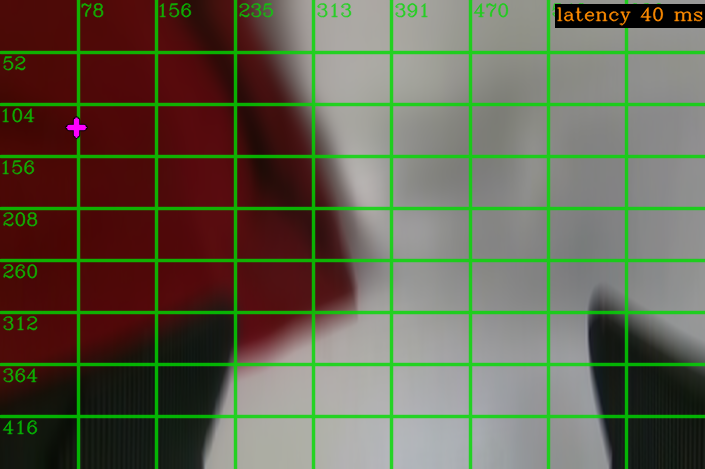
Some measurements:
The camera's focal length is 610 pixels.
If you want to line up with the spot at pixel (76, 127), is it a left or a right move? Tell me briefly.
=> The spot at pixel (76, 127)? left.
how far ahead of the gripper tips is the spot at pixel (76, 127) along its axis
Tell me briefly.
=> Roughly 8.4 cm ahead of the tips.
